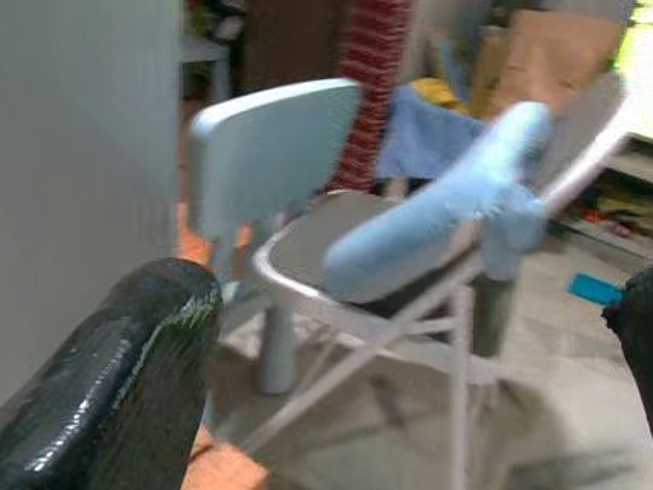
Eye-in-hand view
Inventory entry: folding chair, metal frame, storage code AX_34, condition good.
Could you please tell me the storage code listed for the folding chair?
AX_34
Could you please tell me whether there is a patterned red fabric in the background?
Yes, there is.
How much farther than pixel (472, 204) is pixel (460, 466) from the camera? Give it in centimetres.
17.4 cm more distance.
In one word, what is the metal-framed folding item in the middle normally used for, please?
Sitting
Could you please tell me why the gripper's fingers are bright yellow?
The gripper's fingers are actually black, not bright yellow.
